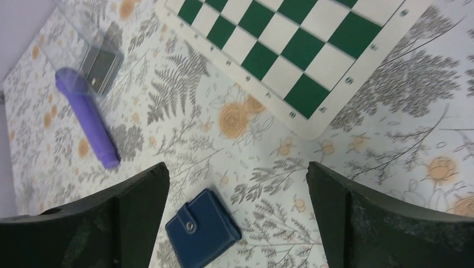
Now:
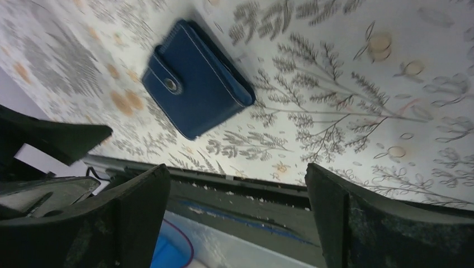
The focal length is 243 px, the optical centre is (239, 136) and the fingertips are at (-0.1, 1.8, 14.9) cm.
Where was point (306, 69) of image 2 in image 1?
[269, 217]
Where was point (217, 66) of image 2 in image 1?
[222, 214]
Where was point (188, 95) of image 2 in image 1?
[199, 233]
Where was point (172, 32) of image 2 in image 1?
[199, 195]
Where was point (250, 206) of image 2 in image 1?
out of view
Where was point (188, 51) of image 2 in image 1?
[207, 205]
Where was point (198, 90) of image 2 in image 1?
[206, 229]
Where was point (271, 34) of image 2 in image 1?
[252, 199]
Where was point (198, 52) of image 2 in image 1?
[213, 205]
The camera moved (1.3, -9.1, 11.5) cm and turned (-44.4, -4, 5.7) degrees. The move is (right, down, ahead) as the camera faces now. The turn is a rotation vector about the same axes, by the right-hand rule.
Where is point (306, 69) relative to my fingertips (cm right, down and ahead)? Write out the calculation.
Same point in image 1: (269, 217)
Lens distortion: small
Without the rotation = (269, 217) rotated by (44.4, 4, -5.7) degrees = (288, 13)
Disparity in y = 13 - 69 = -56 px
Pixels from centre = 13 - 136 = -123 px
Depth = (focal length * move down - pixels from centre * move ahead) / disparity = (243 * (-9.1) - (-123) * 11.5) / (-56) = (-2211.3 - (-1414.5)) / (-56) = -796.8 / (-56) = 14.2 cm
Right of the camera = (x - centre x) * depth / focal length = (306 - 239) * 14.2 / 243 = 3.9 cm
Down from the camera = (y - centre y) * depth / focal length = (69 - 136) * 14.2 / 243 = -3.9 cm
From the fingertips = (right, down, depth) - fingertips = (3.9, -3.9, 14.2) - (-0.1, 1.8, 14.9) = (4.0, -5.7, -0.7) cm
Is that point where the fingertips would close? no
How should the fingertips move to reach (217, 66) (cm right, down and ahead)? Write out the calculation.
Same point in image 1: (222, 214)
Lens distortion: small
Without the rotation = (222, 214) rotated by (44.4, 4, -5.7) degrees = (237, 15)
Disparity in y = 15 - 66 = -51 px
Pixels from centre = 15 - 136 = -121 px
Depth = (focal length * move down - pixels from centre * move ahead) / disparity = (243 * (-9.1) - (-121) * 11.5) / (-51) = (-2211.3 - (-1391.5)) / (-51) = -819.8 / (-51) = 16.1 cm
Right of the camera = (x - centre x) * depth / focal length = (217 - 239) * 16.1 / 243 = -1.5 cm
Down from the camera = (y - centre y) * depth / focal length = (66 - 136) * 16.1 / 243 = -4.6 cm
From the fingertips = (right, down, depth) - fingertips = (-1.5, -4.6, 16.1) - (-0.1, 1.8, 14.9) = (-1.4, -6.4, 1.2) cm
Is that point where the fingertips would close? no
